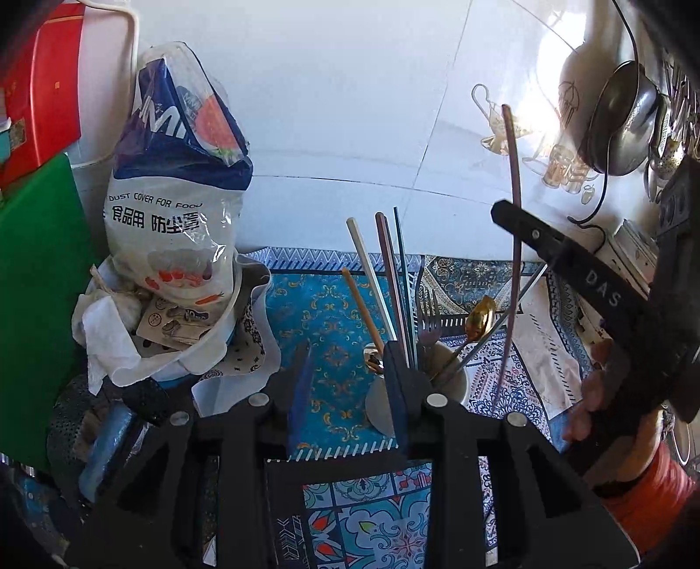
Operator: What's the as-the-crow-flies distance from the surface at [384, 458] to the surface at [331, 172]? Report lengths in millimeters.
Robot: Roughly 325 millimeters
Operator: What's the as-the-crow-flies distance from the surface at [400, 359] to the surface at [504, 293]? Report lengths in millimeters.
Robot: Roughly 451 millimeters
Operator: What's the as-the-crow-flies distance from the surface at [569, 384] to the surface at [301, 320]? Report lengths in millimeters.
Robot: Roughly 493 millimeters
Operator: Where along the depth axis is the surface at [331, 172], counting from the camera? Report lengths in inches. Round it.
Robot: Roughly 11 inches
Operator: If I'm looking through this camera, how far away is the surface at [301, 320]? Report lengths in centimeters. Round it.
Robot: Roughly 36 centimeters
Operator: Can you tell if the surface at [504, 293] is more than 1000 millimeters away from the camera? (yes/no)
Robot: No
